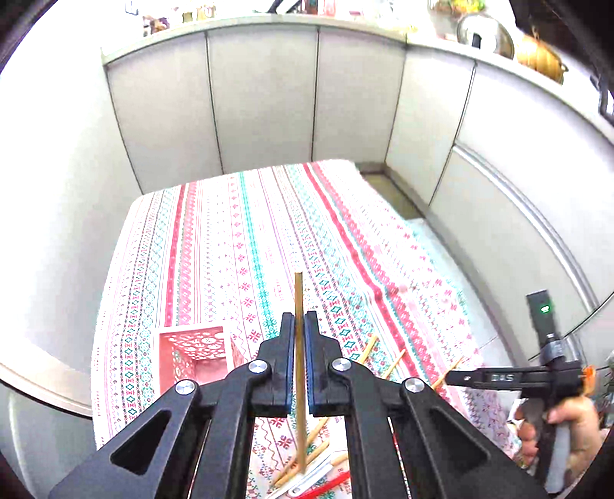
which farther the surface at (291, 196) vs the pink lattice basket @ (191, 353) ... the surface at (291, 196)
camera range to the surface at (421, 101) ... 72.2 centimetres
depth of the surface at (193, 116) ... 72.1 centimetres
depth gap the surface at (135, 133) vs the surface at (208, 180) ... 14.4 centimetres
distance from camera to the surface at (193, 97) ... 65.9 centimetres
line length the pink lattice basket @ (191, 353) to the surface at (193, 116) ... 86.2 centimetres
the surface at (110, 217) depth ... 61.2 centimetres
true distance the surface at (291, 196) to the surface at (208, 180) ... 22.1 centimetres
